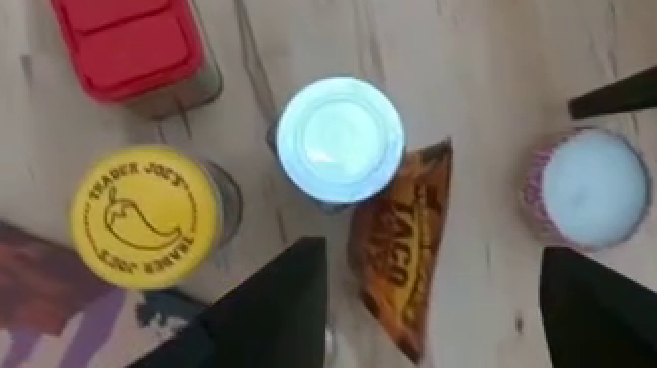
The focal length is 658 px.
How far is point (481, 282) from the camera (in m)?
0.34
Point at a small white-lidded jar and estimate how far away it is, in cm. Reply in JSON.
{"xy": [589, 184], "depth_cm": 31.7}
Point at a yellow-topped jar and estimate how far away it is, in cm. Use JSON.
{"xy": [148, 217], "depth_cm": 21.7}
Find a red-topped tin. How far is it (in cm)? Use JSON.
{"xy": [128, 8], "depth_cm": 24.7}
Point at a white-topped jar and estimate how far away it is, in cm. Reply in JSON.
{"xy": [340, 138], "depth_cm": 22.8}
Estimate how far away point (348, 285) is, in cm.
33.3
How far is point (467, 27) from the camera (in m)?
0.35
